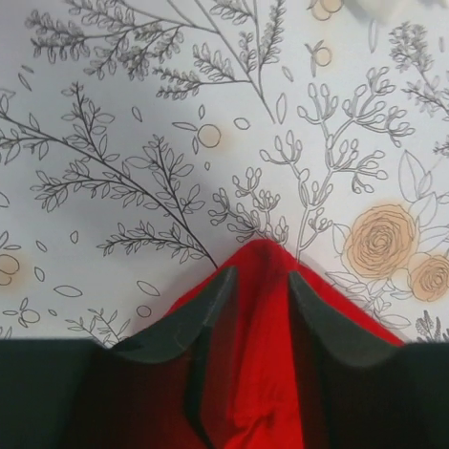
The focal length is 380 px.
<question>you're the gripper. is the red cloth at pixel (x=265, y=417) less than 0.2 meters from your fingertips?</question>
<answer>yes</answer>
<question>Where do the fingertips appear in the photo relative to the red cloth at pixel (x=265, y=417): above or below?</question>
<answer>above</answer>
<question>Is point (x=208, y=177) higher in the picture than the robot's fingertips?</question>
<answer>yes</answer>
